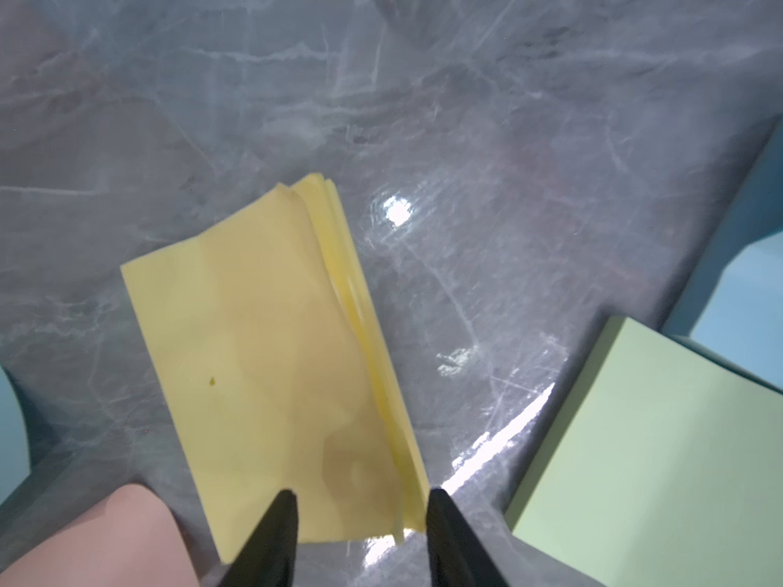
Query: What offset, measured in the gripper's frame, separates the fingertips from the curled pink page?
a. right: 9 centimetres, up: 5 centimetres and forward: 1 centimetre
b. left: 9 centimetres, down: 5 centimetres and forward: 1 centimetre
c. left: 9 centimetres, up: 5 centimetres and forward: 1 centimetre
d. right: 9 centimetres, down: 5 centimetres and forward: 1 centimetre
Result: b.
